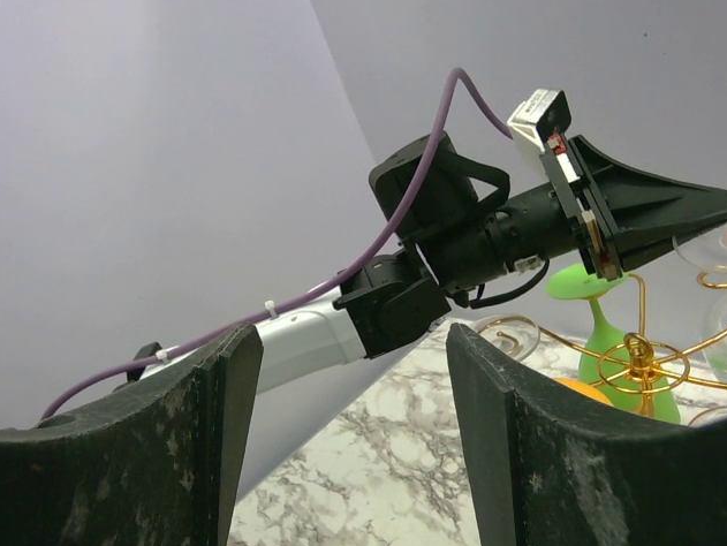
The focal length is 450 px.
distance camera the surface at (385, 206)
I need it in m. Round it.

Roughly 0.34 meters.

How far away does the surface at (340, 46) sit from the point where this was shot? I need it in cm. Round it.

Close to 89 centimeters.

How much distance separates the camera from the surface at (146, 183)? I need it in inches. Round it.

I'd say 28 inches.

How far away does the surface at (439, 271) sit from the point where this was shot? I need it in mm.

Maybe 362 millimeters.

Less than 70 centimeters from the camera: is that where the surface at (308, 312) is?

Yes

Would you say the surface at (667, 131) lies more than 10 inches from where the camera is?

Yes

